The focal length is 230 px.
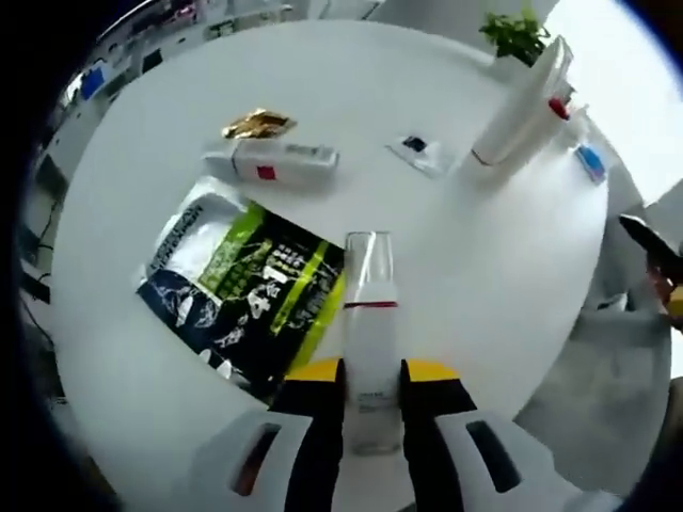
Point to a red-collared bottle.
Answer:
[559, 108]

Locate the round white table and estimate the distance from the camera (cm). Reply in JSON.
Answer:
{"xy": [480, 256], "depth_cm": 18.8}

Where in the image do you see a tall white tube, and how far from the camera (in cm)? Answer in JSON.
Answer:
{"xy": [523, 100], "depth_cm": 11.0}

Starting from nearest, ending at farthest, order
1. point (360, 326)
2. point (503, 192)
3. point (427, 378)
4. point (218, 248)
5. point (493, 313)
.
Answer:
point (427, 378) → point (360, 326) → point (218, 248) → point (493, 313) → point (503, 192)

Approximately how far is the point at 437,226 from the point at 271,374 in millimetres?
172

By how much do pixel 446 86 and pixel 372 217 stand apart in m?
0.374

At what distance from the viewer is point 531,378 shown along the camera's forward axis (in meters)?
0.156

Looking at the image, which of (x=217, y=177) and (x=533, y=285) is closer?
(x=217, y=177)

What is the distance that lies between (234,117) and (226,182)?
0.112 metres

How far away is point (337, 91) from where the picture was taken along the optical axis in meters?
0.241

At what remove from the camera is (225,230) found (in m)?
0.147

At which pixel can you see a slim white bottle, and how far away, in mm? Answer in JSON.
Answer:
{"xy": [370, 321], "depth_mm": 111}

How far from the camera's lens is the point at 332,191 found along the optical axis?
0.179 m

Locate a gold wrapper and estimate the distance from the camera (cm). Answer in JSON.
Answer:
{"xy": [257, 124], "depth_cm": 19.4}

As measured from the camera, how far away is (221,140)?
179 mm

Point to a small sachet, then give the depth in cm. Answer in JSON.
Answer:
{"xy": [417, 147], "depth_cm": 22.1}

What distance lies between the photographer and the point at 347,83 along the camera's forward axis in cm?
25.3

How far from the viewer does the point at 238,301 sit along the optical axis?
0.134m

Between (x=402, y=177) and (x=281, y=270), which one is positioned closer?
(x=281, y=270)

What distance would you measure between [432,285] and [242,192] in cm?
17.1

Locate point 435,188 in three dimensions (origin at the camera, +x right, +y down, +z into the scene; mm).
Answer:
(70, -72, 204)

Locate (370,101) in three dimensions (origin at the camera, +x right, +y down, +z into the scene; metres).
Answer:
(0.010, -0.210, 0.242)

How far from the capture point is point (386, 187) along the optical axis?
192mm
